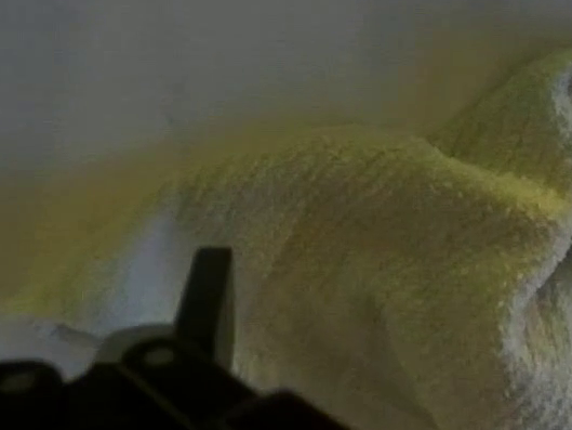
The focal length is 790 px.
Question: what is distance of the spot at (377, 259) to the camera
[meters]
Answer: 0.257

Question: I'm checking: the spot at (427, 160) further than 0.4 m from the camera? Reply YES or NO.
Answer: NO

Question: Determine whether the spot at (495, 251) or the spot at (284, 309) is closer to the camera.
Answer: spot at (495, 251)

Question: Estimate depth: the spot at (415, 388). [meters]
Answer: 0.271

Question: Find the real distance, not the image one, between the spot at (284, 309) and the spot at (495, 251). [meters]
Answer: 0.081

